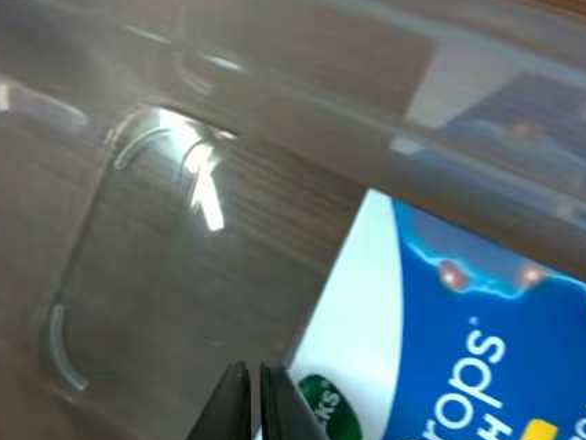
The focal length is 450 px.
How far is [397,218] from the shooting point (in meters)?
0.106

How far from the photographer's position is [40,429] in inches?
6.27

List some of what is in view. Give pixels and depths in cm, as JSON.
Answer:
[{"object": "cough-drop packet", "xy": [492, 373], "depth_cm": 10.1}]

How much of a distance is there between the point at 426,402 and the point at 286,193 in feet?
0.241

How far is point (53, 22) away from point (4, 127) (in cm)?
4.4

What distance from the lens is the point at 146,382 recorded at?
0.152m

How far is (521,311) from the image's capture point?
0.101 metres

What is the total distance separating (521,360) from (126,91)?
0.146m

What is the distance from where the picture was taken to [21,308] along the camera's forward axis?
0.162 metres

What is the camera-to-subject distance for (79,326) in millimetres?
158

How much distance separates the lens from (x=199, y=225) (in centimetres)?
15.1

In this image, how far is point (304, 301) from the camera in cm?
14.3

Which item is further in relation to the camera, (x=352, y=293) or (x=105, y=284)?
(x=105, y=284)

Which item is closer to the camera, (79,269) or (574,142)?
(574,142)

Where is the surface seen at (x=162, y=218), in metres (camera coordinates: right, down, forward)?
(-0.046, 0.000, 0.153)

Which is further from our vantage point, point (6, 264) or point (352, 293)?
point (6, 264)

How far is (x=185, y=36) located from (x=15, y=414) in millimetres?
153

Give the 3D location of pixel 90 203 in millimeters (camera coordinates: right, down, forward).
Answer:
(-74, -6, 158)
